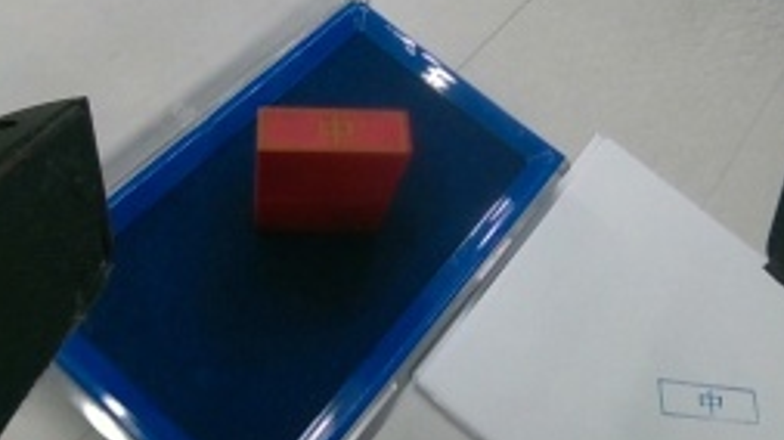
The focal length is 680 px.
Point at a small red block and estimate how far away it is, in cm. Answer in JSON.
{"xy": [336, 168], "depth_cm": 14.9}
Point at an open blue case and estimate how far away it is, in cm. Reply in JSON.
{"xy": [206, 342], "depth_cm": 15.9}
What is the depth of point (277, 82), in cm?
19.3
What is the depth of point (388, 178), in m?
0.15
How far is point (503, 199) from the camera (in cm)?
19.1
